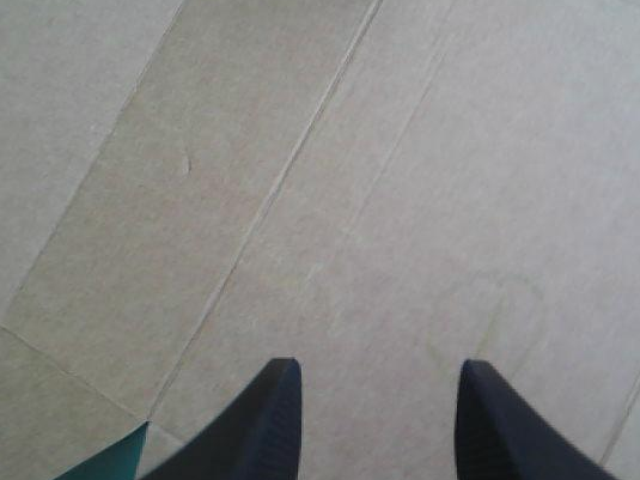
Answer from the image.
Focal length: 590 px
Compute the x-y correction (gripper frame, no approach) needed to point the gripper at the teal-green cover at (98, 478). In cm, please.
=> Shift 12.5cm to the left and 12.0cm down.
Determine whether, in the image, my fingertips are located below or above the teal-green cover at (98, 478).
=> The fingertips appear above the teal-green cover at (98, 478) in the image.
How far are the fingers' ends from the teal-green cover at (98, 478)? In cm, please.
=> 20.7cm in a straight line.
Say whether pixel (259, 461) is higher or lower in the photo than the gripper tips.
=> Pixel (259, 461) is lower in the photo.
